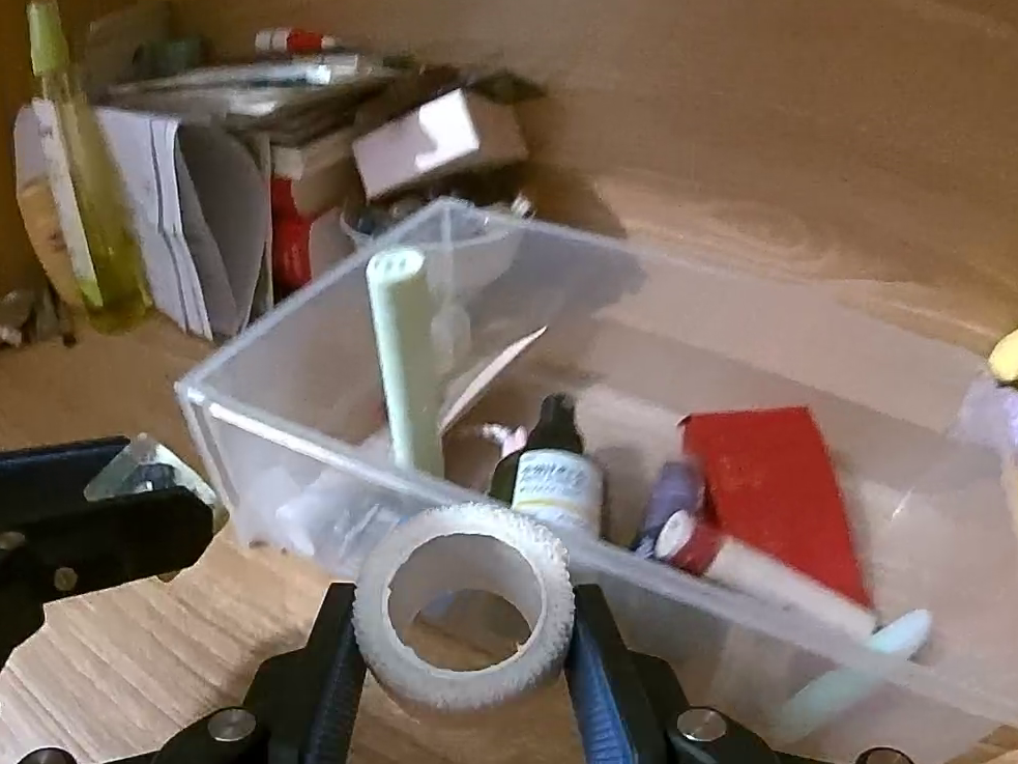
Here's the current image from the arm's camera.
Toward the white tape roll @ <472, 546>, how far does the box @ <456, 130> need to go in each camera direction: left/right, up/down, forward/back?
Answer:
0.2 in right, 7.0 in down, 6.7 in back.
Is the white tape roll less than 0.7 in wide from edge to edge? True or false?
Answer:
False.
